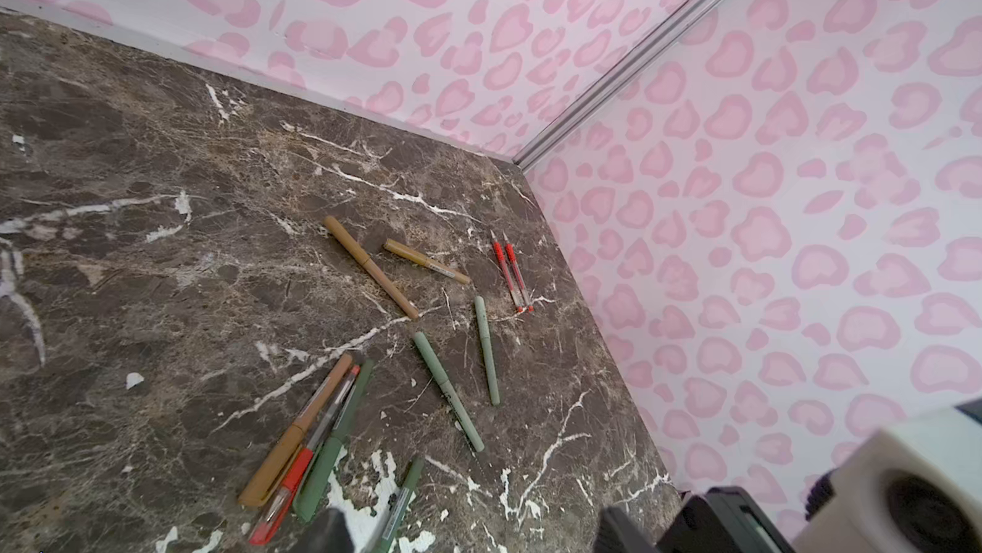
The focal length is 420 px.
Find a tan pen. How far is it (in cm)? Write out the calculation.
Location: (334, 227)
Edge pixels: (325, 217), (416, 318)
Size in pixels = √((416 − 325)² + (318 − 217)²) = 136 px
Real size ≈ 14.0 cm
Depth = focal length × real size / size in pixels = 420 × 14.0 / 136 = 43.2 cm
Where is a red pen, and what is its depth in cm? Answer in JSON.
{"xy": [281, 503], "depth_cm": 29.1}
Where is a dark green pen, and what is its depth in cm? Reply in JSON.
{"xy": [326, 459], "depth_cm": 32.4}
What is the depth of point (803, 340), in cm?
69.4
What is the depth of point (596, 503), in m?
0.57
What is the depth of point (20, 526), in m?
0.21
